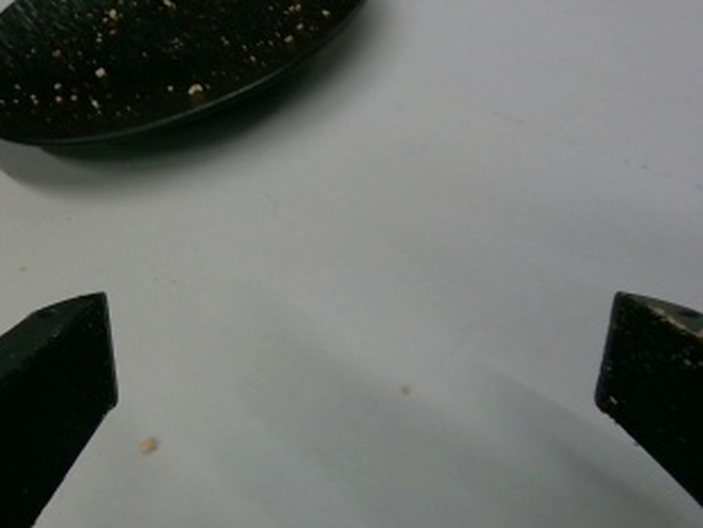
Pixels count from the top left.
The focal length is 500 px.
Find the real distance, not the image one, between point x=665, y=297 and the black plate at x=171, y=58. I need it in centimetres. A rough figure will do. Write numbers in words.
twenty-one centimetres
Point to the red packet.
red packet not visible
